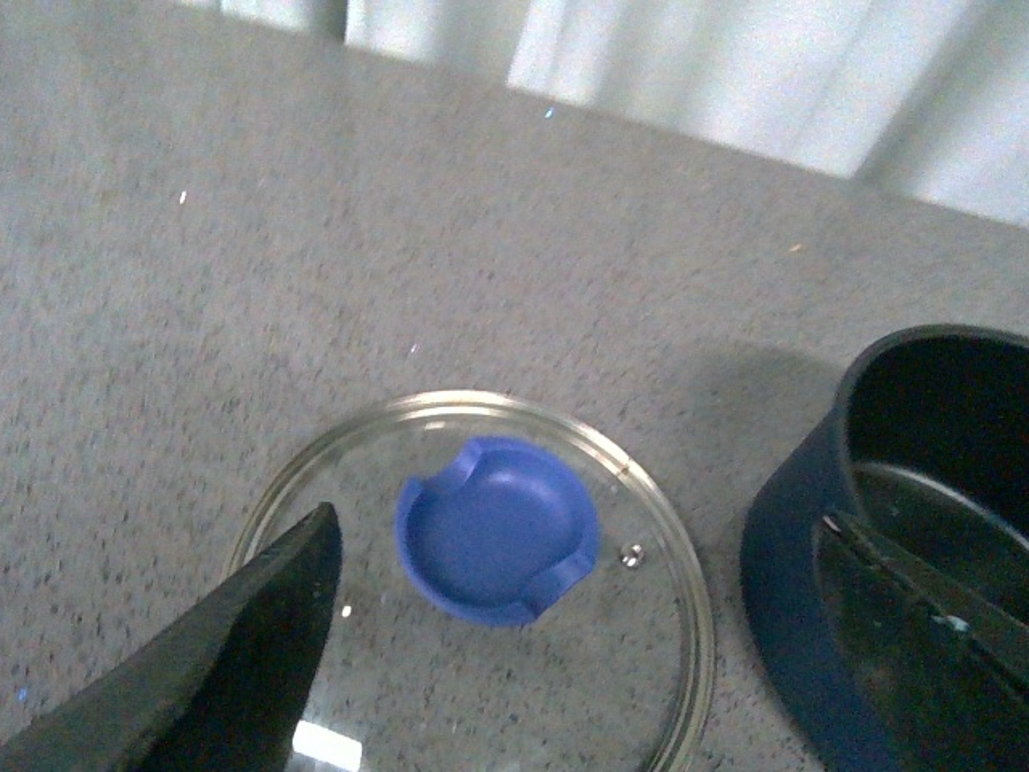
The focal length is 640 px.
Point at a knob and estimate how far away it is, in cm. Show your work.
Location: (500, 528)
Endpoints: (452, 463), (546, 608)
Apparent size = √((546 - 452)² + (608 - 463)²) = 173 px
Actual size ≈ 5.1 cm
Distance = focal length · actual size / apparent size = 640 · 5.1 / 173 = 18.9 cm
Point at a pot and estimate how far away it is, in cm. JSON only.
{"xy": [909, 533], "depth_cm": 27.9}
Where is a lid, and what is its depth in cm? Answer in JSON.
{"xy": [484, 645], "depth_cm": 21.4}
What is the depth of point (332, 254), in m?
0.332
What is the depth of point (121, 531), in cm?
21.7
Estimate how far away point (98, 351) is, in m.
0.266
